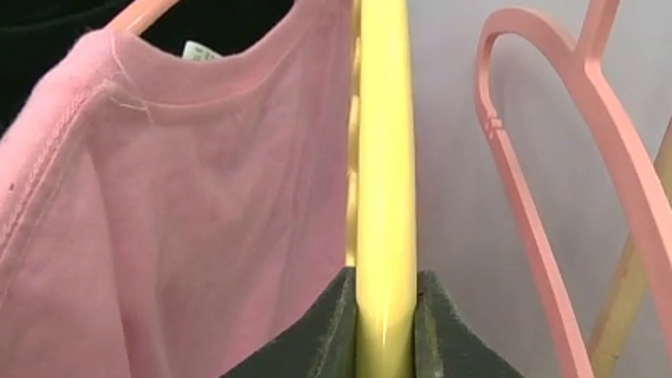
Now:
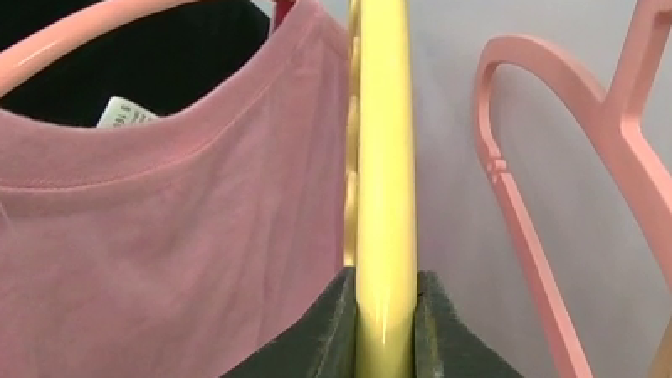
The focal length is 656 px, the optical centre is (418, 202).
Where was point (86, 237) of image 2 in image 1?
[184, 145]
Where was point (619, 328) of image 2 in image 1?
[598, 259]
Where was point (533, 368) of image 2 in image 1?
[523, 298]
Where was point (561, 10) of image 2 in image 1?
out of view
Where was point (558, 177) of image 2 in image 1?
[546, 125]
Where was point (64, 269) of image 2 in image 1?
[170, 167]
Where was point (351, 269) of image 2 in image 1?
on the gripper
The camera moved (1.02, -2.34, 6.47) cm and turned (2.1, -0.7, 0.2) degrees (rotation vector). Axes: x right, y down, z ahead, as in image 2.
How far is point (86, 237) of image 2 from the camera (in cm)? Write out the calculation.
Match in image 1: (184, 145)
Lens distortion: small
Without the rotation = (184, 145) rotated by (-2.1, 0.7, -0.2) degrees = (193, 170)
Shift in x = 193 - 86 = 107 px
Pixels from centre = 193 - 418 = -225 px
Depth = (focal length × move right - pixels from centre × move ahead) / shift = (656 × 1.02 - (-225) × 6.47) / 107 = (669.12 - (-1455.75)) / 107 = 2124.87 / 107 = 19.9 cm
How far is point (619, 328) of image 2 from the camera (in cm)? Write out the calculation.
Match in image 1: (598, 259)
Lens distortion: small
Without the rotation = (598, 259) rotated by (-2.1, 0.7, -0.2) degrees = (608, 283)
Shift in y = 283 - 328 = -45 px
Pixels from centre = 283 - 202 = 81 px
Depth = (focal length × move down - pixels from centre × move ahead) / shift = (656 × (-2.34) - 81 × 6.47) / (-45) = (-1535.04 - 524.07) / (-45) = -2059.11 / (-45) = 45.8 cm
